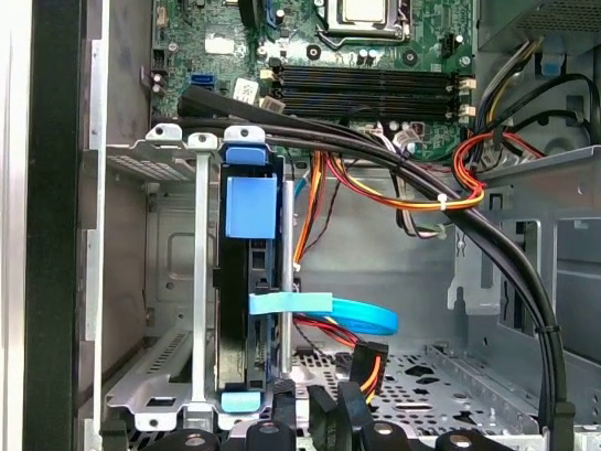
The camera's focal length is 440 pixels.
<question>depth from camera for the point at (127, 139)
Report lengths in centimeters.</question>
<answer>~27.1 cm</answer>
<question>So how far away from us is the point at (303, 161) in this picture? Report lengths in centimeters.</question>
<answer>~33.5 cm</answer>
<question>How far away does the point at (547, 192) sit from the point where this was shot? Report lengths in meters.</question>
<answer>~0.249 m</answer>
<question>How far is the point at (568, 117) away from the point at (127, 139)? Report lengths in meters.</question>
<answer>~0.339 m</answer>
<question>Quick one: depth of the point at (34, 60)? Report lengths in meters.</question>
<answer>~0.163 m</answer>
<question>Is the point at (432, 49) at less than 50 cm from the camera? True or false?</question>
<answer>true</answer>
